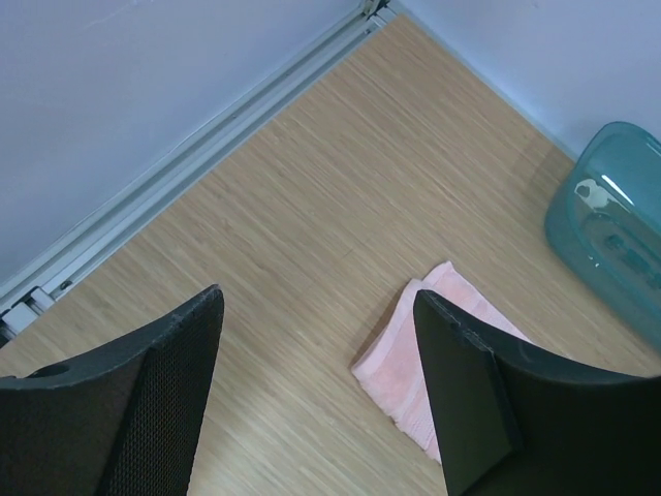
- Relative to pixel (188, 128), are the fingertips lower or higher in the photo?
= lower
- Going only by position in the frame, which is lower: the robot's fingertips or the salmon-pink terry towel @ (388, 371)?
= the salmon-pink terry towel @ (388, 371)
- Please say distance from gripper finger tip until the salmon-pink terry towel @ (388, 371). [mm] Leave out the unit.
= 309
